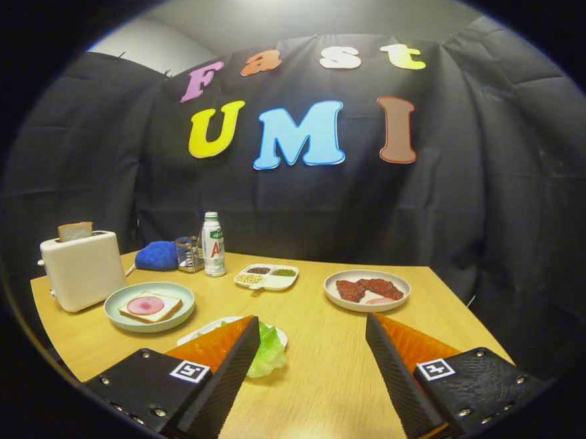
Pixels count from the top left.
### depth of the surface at (406, 204)
It's 588 millimetres away.

### Not the pixel distance, the real one: how far is the surface at (175, 291) from the surface at (406, 204)?
Estimated: 650 millimetres.

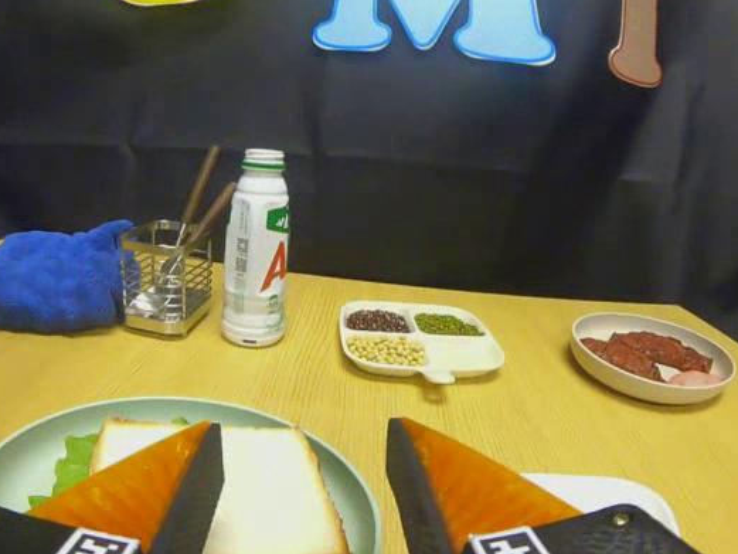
### depth of the surface at (140, 254)
It's 417 millimetres away.

### Not the pixel distance, the real one: how far is the surface at (75, 170) from the surface at (17, 388)?
Estimated: 530 millimetres.

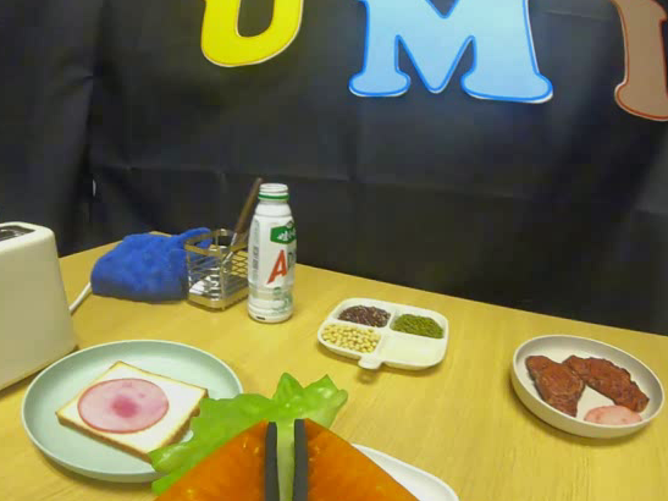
### depth of the surface at (225, 135)
It's 825 millimetres away.

### Not the pixel distance, the real one: how far is the surface at (590, 64) from the surface at (277, 102)?
Estimated: 607 millimetres.

